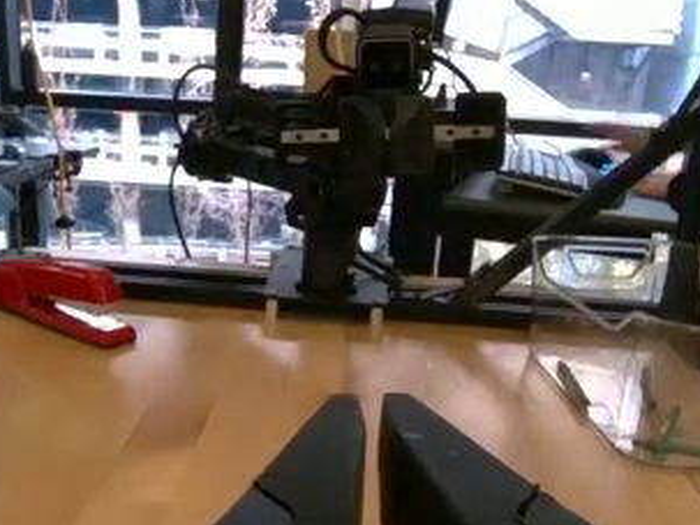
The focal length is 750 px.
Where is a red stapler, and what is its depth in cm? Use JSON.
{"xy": [38, 283], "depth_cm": 70.1}
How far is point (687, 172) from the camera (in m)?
0.72
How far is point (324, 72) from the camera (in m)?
0.70
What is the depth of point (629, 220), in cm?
80.5
